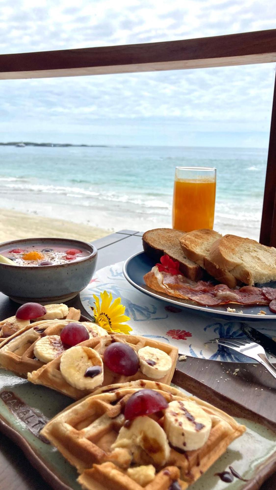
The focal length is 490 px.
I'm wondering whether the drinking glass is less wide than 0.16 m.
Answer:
Yep
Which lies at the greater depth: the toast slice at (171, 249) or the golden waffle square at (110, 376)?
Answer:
toast slice
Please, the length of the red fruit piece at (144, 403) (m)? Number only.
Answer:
0.027
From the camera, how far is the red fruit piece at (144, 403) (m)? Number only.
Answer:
0.309
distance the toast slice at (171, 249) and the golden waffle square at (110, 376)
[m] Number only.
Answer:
0.374
